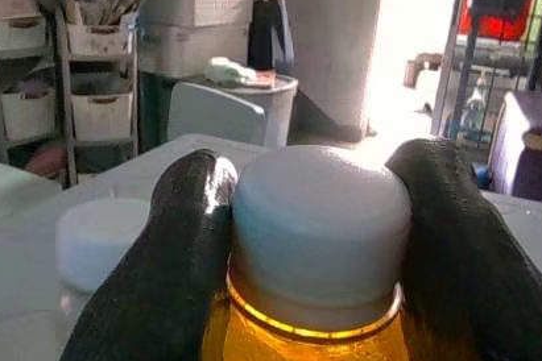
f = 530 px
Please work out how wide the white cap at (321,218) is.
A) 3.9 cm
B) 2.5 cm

B

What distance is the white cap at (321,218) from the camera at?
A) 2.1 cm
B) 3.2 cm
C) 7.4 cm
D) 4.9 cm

C

